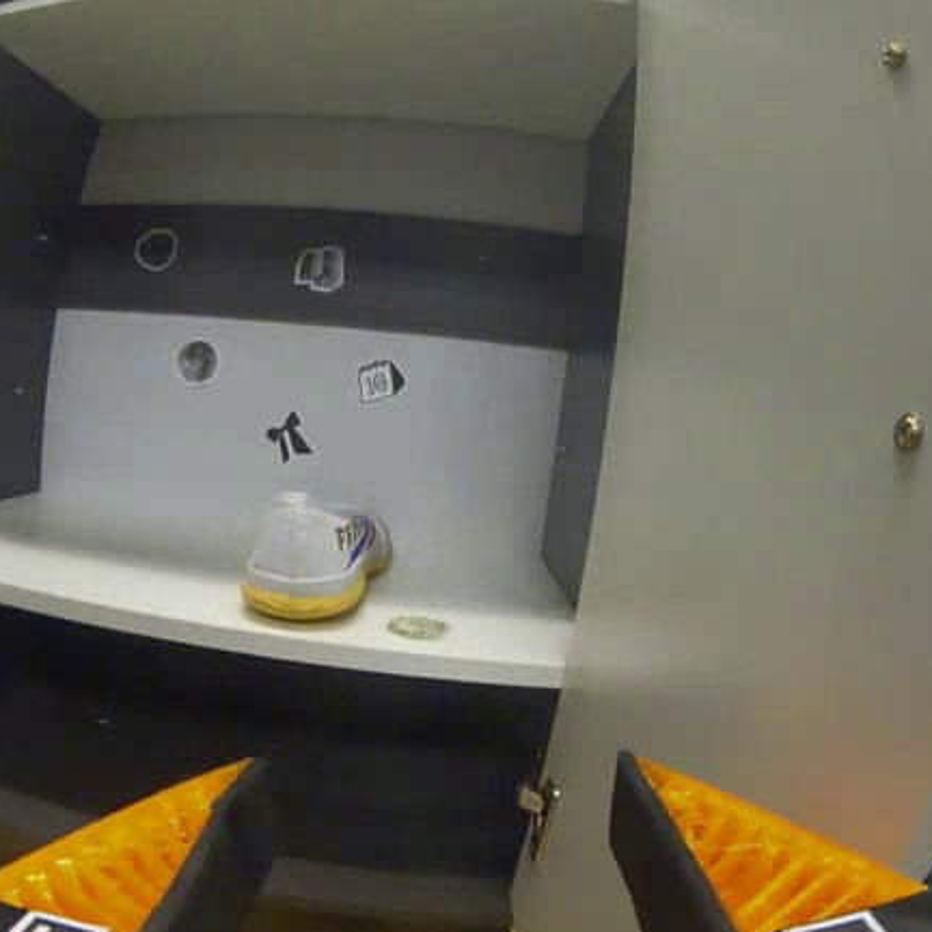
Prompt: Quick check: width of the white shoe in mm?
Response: The white shoe: about 63 mm.

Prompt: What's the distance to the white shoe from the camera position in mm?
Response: Roughly 355 mm from the viewpoint.

